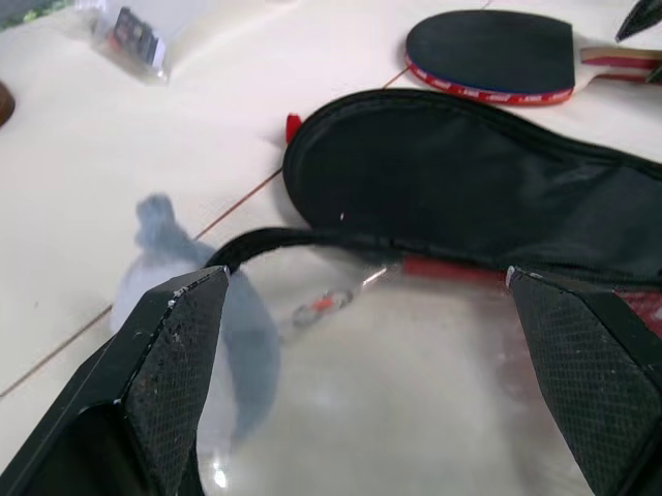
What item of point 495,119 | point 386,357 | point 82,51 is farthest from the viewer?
point 82,51

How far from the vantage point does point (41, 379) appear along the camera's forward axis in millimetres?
196

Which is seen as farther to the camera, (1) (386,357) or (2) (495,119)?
(2) (495,119)

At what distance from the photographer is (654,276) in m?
0.21

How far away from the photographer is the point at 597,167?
0.27 meters

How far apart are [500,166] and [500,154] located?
0.01m

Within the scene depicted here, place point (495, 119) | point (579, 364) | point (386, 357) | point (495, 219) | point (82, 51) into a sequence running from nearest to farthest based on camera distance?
point (579, 364)
point (386, 357)
point (495, 219)
point (495, 119)
point (82, 51)

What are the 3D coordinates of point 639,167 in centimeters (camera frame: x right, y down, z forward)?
(20.1, -5.4, 26.2)

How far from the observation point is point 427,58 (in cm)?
34.8

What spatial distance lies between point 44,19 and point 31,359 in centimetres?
41.5

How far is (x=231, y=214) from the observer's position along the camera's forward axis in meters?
0.26

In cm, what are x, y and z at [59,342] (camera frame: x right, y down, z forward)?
(-13.9, 4.8, 20.7)

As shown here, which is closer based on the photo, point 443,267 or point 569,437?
point 569,437

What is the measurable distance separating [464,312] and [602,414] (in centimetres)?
14.8

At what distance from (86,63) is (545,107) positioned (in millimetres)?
406

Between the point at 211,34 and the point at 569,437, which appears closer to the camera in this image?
the point at 569,437

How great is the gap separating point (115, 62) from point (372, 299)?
1.112 ft

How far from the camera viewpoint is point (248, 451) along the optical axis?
17.4cm

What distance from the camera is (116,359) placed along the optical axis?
6.2 cm

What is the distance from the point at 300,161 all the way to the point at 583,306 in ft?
0.73

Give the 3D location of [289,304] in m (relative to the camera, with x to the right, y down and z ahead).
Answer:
(-0.022, 0.029, 0.215)

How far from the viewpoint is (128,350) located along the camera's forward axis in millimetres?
63

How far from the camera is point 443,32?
37.6 centimetres
